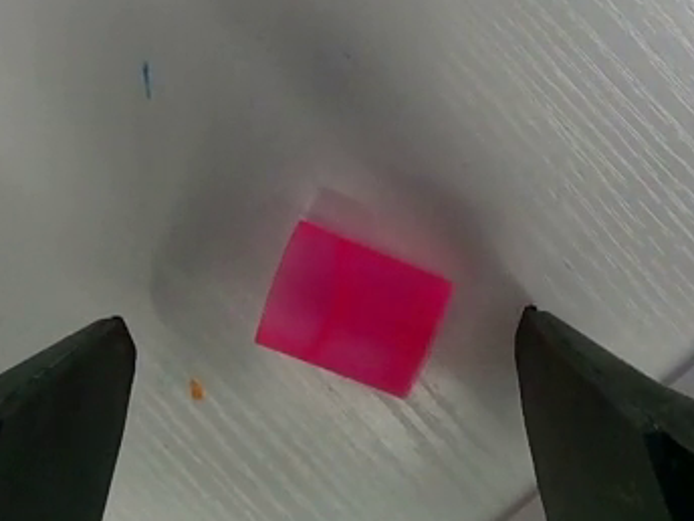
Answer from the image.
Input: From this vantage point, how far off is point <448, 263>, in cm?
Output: 15.1 cm
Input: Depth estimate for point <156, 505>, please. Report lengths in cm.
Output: 18.0 cm
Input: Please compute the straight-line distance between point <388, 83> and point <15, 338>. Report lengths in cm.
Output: 9.8 cm
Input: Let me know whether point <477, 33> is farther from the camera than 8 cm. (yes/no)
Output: Yes
